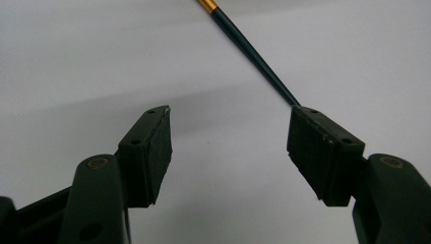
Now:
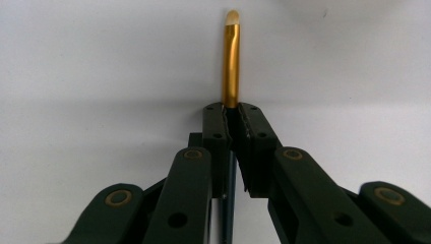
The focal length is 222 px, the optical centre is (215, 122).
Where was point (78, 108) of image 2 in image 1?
[103, 34]
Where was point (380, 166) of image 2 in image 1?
[317, 49]
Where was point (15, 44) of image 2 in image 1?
out of view
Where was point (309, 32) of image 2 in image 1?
out of view
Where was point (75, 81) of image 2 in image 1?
[99, 16]
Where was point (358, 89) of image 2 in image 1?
[281, 0]
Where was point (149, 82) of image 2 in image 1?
[148, 11]
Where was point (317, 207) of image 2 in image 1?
on the gripper
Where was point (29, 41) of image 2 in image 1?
out of view
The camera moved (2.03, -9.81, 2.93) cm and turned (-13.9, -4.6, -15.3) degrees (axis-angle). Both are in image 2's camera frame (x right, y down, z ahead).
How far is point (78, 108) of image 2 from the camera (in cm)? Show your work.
Match in image 1: (103, 34)
Lens distortion: small
Without the rotation = (103, 34) rotated by (13.9, 4.6, 15.3) degrees = (147, -60)
Shift in y = -60 - 108 = -168 px
Pixels from centre = -60 - 122 = -182 px
Depth = (focal length * move down - pixels from centre * move ahead) / shift = (222 * (-9.81) - (-182) * 2.93) / (-168) = (-2177.82 - (-533.26)) / (-168) = -1644.56 / (-168) = 9.8 cm
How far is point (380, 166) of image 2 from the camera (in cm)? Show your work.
Match in image 1: (317, 49)
Lens distortion: small
Without the rotation = (317, 49) rotated by (13.9, 4.6, 15.3) degrees = (378, 17)
Shift in y = 17 - 166 = -149 px
Pixels from centre = 17 - 122 = -105 px
Depth = (focal length * move down - pixels from centre * move ahead) / shift = (222 * (-9.81) - (-105) * 2.93) / (-149) = (-2177.82 - (-307.65)) / (-149) = -1870.17 / (-149) = 12.6 cm
